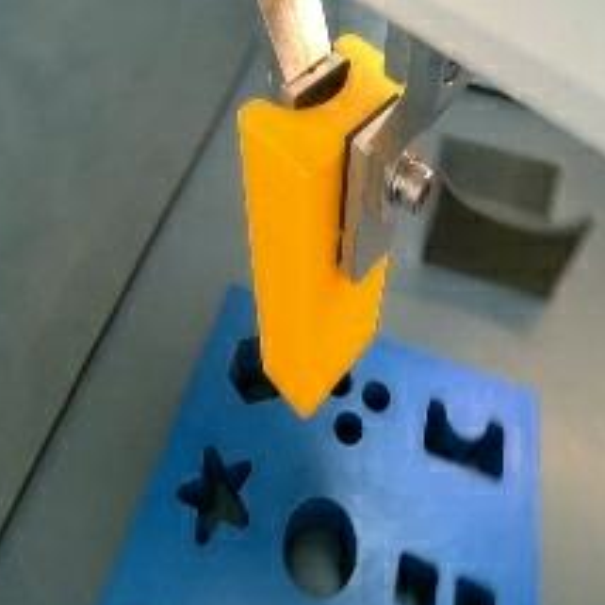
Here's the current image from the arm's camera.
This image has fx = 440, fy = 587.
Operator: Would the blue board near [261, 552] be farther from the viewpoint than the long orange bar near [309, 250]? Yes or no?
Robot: yes
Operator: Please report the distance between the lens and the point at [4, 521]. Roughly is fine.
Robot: Maybe 297mm.
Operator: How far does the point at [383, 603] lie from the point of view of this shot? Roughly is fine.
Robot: Depth: 237mm.
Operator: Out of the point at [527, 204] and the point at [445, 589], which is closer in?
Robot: The point at [445, 589] sits closer.
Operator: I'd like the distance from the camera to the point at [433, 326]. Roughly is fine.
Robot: It's 384mm away.
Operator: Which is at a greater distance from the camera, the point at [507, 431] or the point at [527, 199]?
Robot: The point at [527, 199] is further away.
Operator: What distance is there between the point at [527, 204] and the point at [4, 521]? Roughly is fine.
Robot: 487mm
